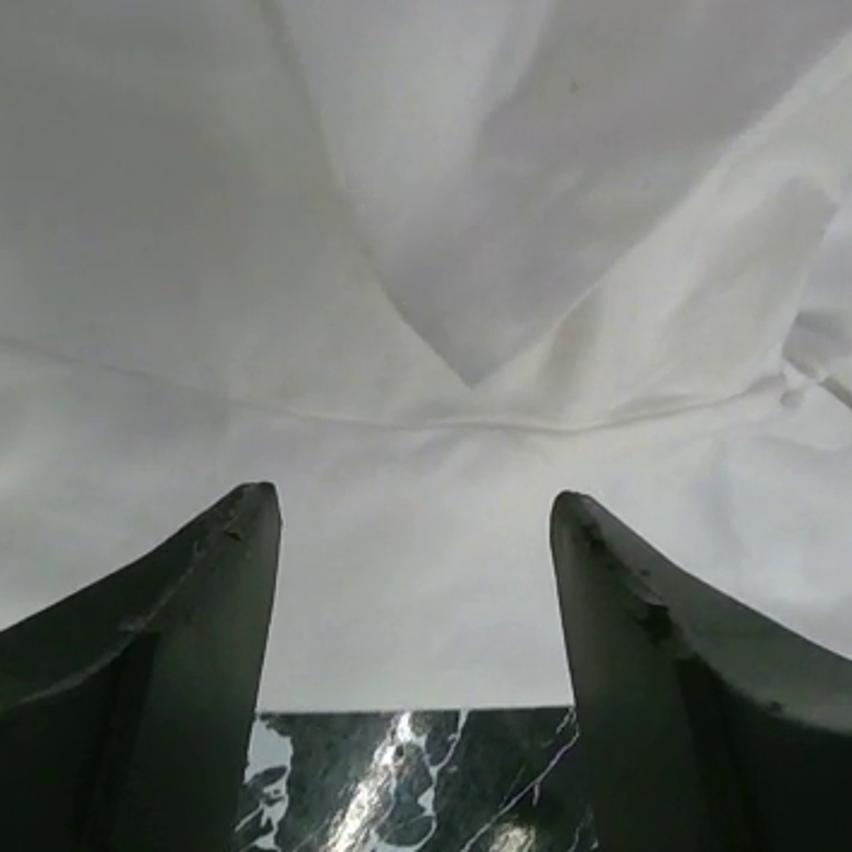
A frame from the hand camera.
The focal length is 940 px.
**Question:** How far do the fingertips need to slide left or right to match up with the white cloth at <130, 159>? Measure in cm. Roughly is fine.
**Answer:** 4 cm left

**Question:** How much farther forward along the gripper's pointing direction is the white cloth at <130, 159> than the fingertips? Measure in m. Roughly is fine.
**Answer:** 0.04 m

